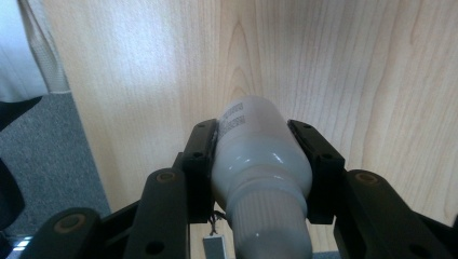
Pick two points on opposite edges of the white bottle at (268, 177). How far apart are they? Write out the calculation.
Actual size ≈ 3.2 cm
Edges: (212, 177), (311, 177)
Apparent size = 311 − 212 = 99 px
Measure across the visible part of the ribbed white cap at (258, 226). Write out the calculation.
Actual size ≈ 1.8 cm
Edges: (234, 230), (303, 220)
Apparent size = √((303 − 234)² + (230 − 220)²) = 70 px
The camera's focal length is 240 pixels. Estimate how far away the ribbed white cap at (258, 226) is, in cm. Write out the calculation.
Depth = focal length × actual size / apparent size = 240 × 1.8 / 70 = 6.2 cm
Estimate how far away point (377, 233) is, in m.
0.052
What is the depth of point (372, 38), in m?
0.170
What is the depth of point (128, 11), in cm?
15.4
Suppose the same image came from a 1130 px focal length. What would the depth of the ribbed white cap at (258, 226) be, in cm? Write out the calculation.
Depth = focal length × actual size / apparent size = 1130 × 1.8 / 70 = 29.1 cm
